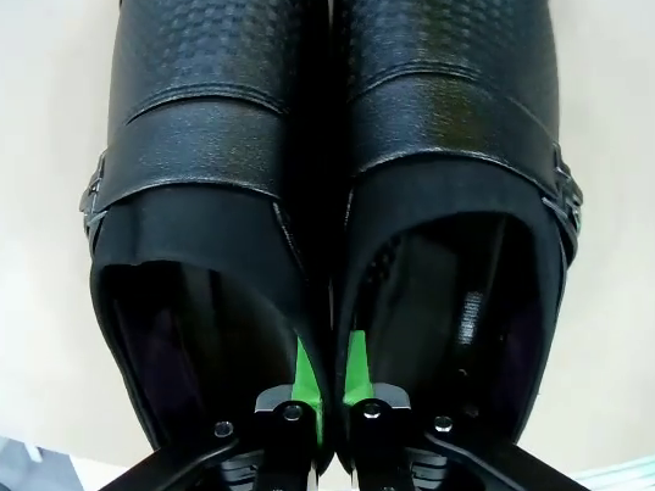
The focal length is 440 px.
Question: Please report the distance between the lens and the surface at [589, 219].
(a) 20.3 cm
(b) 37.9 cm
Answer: (a)

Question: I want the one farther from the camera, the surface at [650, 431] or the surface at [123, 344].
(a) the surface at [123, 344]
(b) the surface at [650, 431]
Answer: (b)

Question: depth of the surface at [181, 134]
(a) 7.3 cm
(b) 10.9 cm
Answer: (b)

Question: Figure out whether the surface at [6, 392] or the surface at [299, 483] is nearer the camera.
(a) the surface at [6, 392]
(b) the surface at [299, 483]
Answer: (b)

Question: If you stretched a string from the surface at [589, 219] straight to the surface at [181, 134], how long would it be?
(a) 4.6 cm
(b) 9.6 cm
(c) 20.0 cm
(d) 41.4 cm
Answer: (c)

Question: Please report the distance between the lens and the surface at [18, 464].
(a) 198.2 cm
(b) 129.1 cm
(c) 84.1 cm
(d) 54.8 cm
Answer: (b)

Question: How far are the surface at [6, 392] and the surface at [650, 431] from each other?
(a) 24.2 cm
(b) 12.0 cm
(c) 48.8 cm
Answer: (c)

